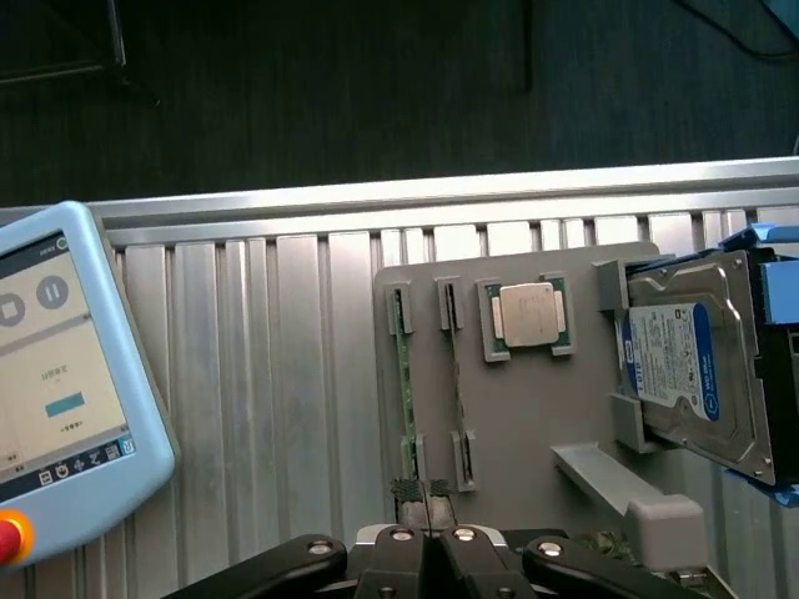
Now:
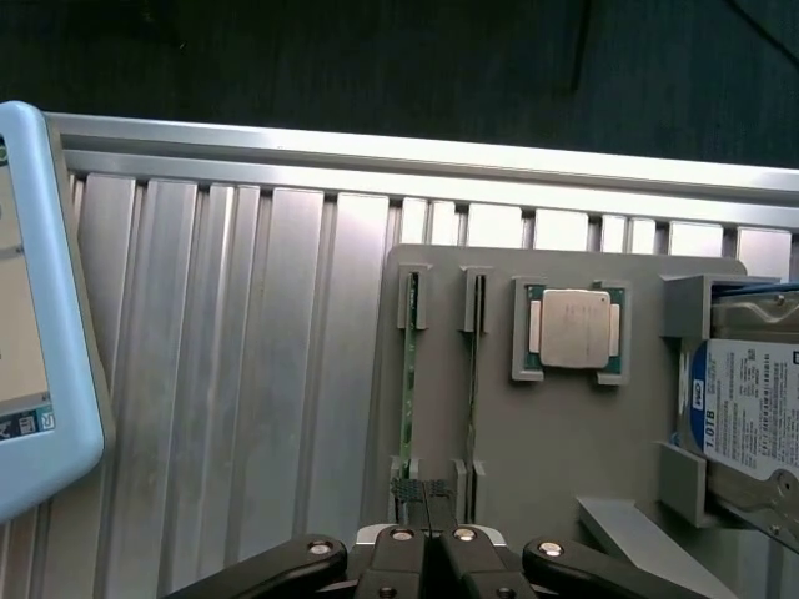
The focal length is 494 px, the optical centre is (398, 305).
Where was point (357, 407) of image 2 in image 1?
[368, 402]
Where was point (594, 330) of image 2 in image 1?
[544, 313]
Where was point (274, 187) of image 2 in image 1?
[276, 237]
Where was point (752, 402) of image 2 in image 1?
[659, 351]
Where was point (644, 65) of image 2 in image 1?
[590, 57]
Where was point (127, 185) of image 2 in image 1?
[159, 251]
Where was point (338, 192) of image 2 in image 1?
[328, 233]
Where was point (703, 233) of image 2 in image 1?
[621, 224]
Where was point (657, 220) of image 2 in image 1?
[583, 218]
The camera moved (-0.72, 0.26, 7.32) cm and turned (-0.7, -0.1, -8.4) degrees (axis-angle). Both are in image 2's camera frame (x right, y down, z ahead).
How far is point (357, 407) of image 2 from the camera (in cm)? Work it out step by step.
Match in image 1: (368, 402)
Lens distortion: small
Without the rotation = (368, 402) rotated by (0.7, 0.1, 8.4) degrees = (356, 390)
Parallax in y = 390 - 407 = -17 px
Pixels from centre = 390 - 305 = 85 px
Depth = (focal length × move down - pixels from centre × move ahead) / parallax = (494 × 0.26 - 85 × 7.32) / (-17) = (128.44 - 622.2) / (-17) = -493.76 / (-17) = 29.0 cm
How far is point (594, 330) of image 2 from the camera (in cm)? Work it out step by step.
Match in image 1: (544, 313)
Lens distortion: small
Without the rotation = (544, 313) rotated by (0.7, 0.1, 8.4) degrees = (543, 328)
Parallax in x = 543 - 594 = -51 px
Pixels from centre = 543 - 398 = 145 px
Depth = (focal length × move right - pixels from centre × move ahead) / parallax = (494 × (-0.72) - 145 × 7.32) / (-51) = (-355.68 - 1061.4) / (-51) = -1417.08 / (-51) = 27.8 cm
